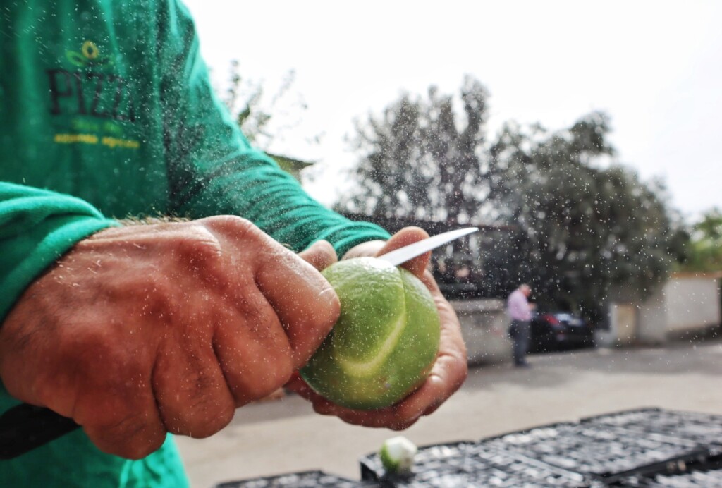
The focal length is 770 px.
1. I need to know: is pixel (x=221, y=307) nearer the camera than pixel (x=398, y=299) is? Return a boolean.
True
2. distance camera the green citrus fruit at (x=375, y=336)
41.8cm.
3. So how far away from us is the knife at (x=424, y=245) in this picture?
40.8cm.
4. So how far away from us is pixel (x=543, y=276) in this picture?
51.6cm.
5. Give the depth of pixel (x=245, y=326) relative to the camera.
35.4cm.
